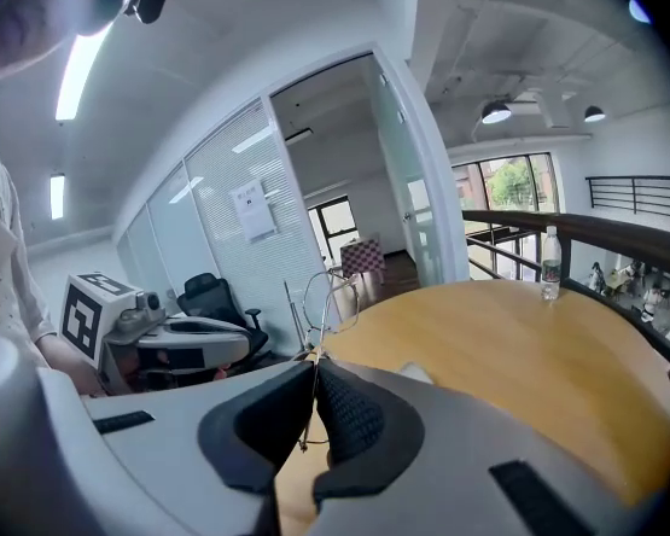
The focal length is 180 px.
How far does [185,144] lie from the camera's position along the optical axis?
132.7 cm

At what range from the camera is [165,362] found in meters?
0.115

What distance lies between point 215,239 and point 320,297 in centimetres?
117.8

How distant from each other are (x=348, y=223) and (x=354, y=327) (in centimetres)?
385.7

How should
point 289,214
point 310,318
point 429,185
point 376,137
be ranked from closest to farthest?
point 429,185 → point 289,214 → point 310,318 → point 376,137

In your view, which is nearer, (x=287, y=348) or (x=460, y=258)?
(x=460, y=258)

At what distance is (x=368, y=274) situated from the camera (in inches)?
135.71

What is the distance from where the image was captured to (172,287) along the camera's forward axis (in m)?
1.992

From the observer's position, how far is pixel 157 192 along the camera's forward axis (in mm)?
1607

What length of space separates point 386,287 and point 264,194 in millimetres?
2106

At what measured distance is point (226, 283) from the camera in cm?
163.6

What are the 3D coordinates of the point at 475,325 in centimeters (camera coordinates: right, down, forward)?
(41.9, 16.8, 46.6)

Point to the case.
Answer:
(417, 376)

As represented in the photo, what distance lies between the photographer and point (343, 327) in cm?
68.7

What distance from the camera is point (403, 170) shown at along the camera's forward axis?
4.975 feet

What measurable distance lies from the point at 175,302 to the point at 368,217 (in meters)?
4.046

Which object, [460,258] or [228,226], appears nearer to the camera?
[460,258]

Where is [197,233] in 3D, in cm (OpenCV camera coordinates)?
(-143.7, -36.8, 160.3)
